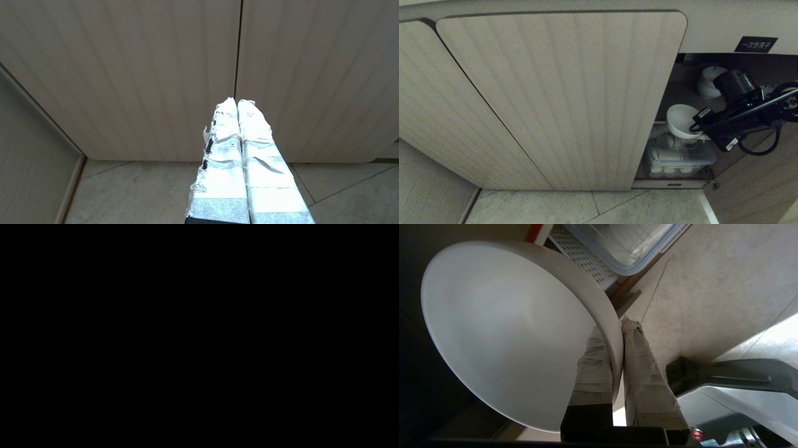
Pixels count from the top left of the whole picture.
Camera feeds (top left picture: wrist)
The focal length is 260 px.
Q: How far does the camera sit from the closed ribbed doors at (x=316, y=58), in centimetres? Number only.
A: 41.6
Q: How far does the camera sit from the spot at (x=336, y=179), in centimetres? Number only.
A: 73.4
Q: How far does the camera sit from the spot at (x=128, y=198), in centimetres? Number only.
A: 74.9
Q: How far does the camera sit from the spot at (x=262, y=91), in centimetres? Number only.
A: 49.1
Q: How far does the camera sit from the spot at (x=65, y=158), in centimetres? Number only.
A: 74.0
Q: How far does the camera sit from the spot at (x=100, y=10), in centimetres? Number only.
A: 37.6
